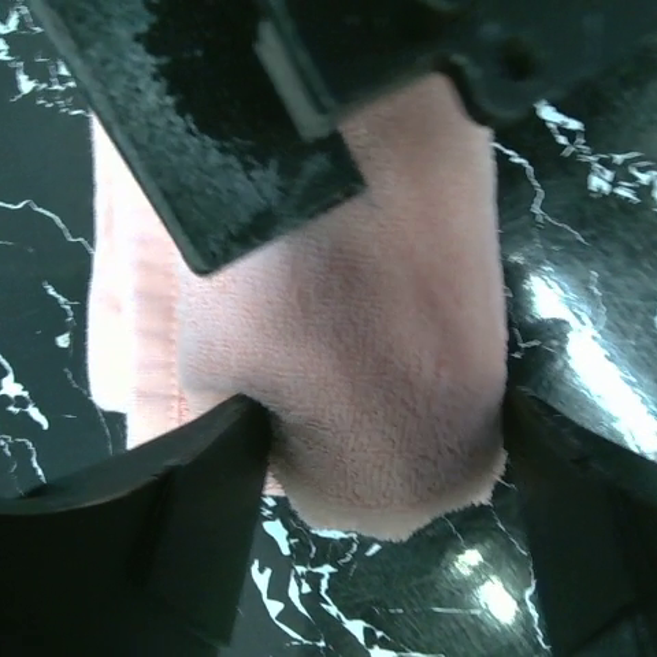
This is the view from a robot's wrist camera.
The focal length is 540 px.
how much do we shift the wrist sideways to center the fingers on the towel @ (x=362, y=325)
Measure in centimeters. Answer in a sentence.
The left/right gap between the gripper fingers and the towel @ (x=362, y=325) measures 0.6 centimetres left.

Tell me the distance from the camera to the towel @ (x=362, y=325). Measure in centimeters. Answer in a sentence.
The distance between the lens and the towel @ (x=362, y=325) is 12.4 centimetres.

